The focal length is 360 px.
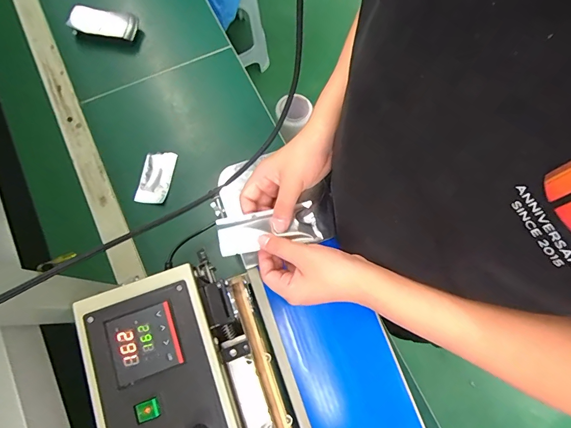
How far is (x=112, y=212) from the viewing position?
689 mm

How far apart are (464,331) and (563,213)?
0.596 ft

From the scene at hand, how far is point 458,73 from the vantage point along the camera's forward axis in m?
0.220

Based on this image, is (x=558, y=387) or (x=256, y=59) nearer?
(x=558, y=387)

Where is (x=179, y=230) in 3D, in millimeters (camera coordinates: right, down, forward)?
(-200, 31, 680)

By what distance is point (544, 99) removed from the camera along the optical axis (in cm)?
17.4

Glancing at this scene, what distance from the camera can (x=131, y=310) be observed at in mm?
387

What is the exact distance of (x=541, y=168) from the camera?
18.6 centimetres

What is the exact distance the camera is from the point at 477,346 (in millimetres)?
321

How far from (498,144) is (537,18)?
0.217ft

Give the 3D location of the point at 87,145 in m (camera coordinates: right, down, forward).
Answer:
(-0.392, -0.136, 0.717)

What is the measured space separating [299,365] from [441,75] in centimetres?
40.9

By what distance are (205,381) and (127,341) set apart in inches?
3.60

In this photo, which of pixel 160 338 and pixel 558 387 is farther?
pixel 160 338

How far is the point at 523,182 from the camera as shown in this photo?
0.648ft

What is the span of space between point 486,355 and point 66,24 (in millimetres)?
930

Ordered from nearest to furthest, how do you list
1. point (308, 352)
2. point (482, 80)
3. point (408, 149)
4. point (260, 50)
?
point (482, 80) < point (408, 149) < point (308, 352) < point (260, 50)

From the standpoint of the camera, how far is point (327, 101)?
0.443m

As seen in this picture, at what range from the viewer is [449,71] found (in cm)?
22.6

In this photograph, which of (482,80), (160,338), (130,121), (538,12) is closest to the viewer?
(538,12)

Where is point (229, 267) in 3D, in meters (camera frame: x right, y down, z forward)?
(-0.103, 0.098, 0.669)

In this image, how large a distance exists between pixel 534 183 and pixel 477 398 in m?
1.400

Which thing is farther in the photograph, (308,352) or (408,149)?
(308,352)
